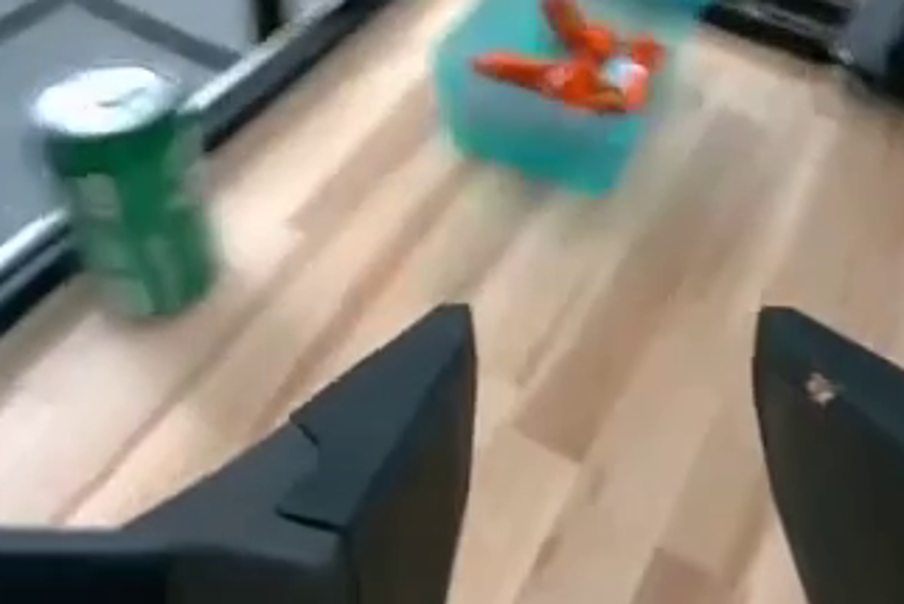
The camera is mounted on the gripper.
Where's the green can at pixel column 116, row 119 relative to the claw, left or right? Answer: left
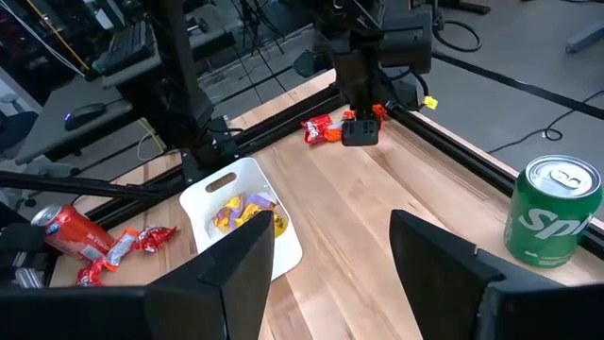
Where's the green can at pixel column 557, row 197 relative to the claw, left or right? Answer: right
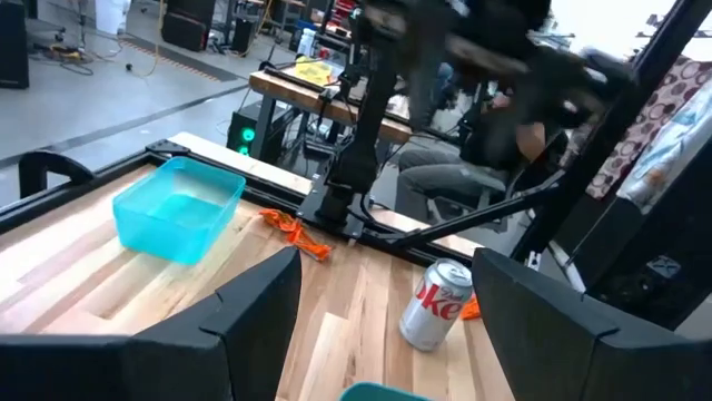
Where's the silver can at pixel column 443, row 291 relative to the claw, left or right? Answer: right
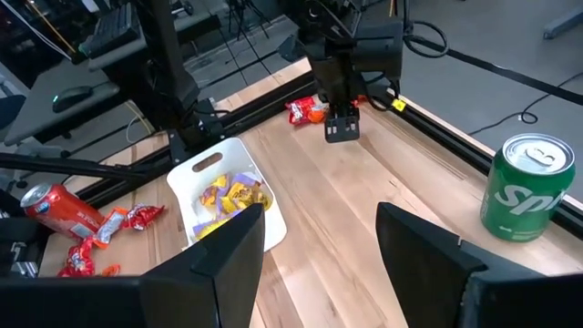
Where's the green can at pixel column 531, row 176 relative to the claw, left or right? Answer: right
